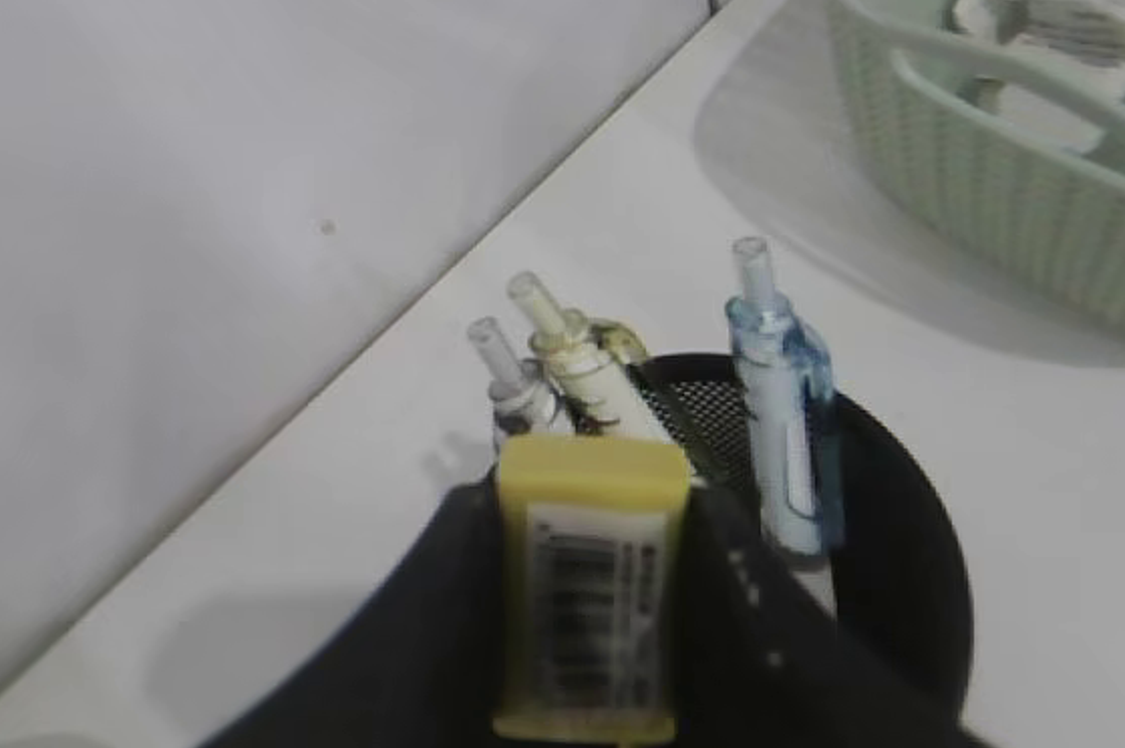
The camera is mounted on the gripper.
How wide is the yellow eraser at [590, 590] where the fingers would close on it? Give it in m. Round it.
0.02
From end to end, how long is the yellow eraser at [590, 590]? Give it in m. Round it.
0.03
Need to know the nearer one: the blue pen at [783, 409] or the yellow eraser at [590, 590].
yellow eraser
